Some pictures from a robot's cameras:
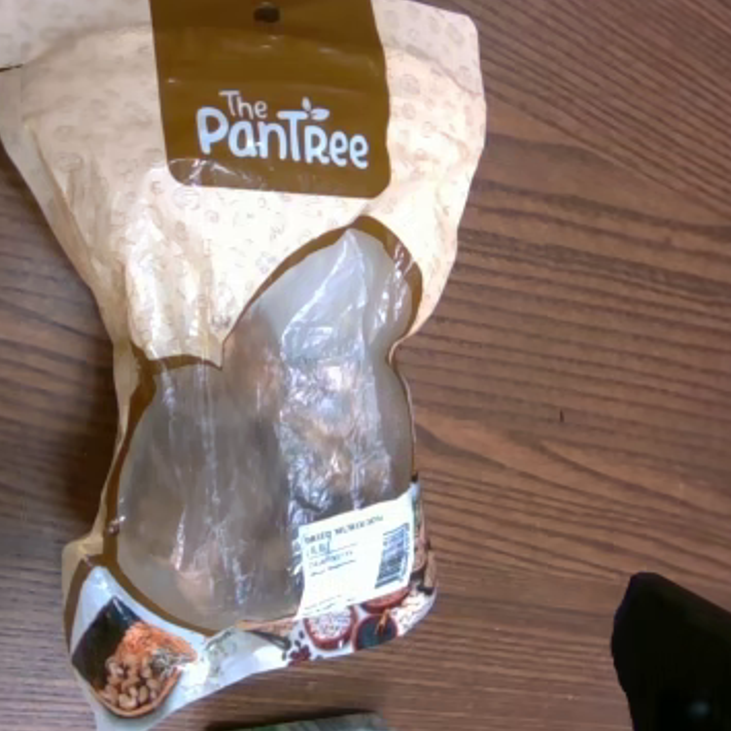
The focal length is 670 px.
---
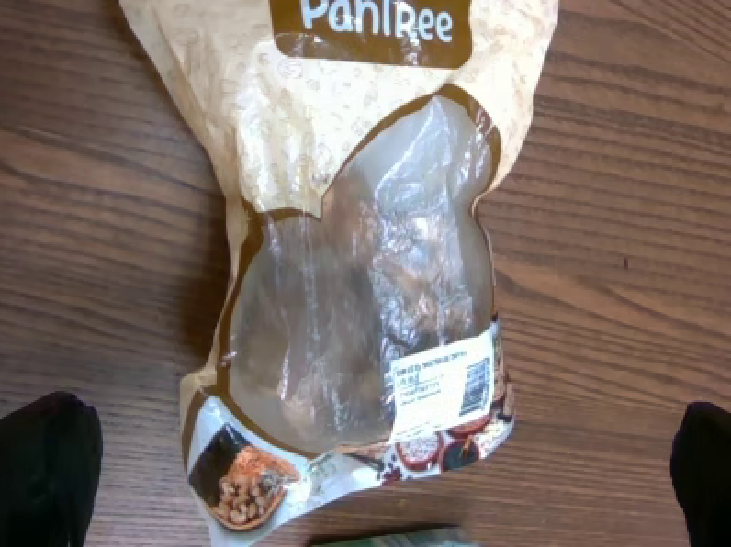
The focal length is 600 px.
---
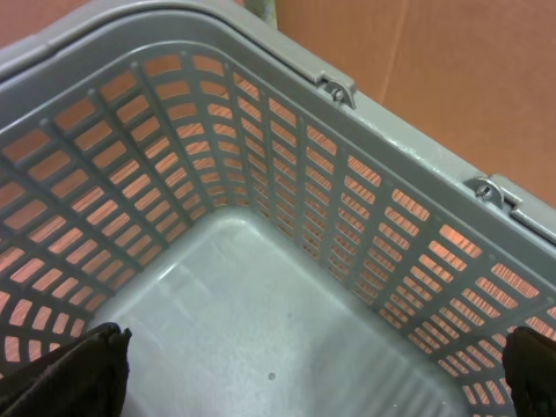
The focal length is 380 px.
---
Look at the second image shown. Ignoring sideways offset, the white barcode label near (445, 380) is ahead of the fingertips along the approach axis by 9.8cm.
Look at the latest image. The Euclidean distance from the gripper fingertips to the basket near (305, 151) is 21.0cm.
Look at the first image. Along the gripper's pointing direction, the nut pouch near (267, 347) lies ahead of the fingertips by 10.5cm.
